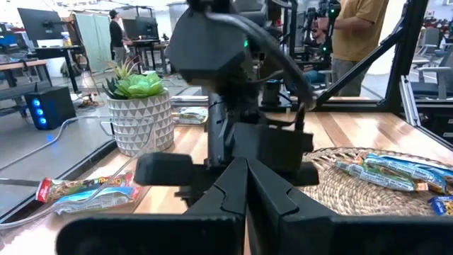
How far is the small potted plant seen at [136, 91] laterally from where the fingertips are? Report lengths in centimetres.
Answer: That's 19.2 cm to the left.
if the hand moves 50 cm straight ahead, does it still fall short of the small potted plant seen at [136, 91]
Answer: no
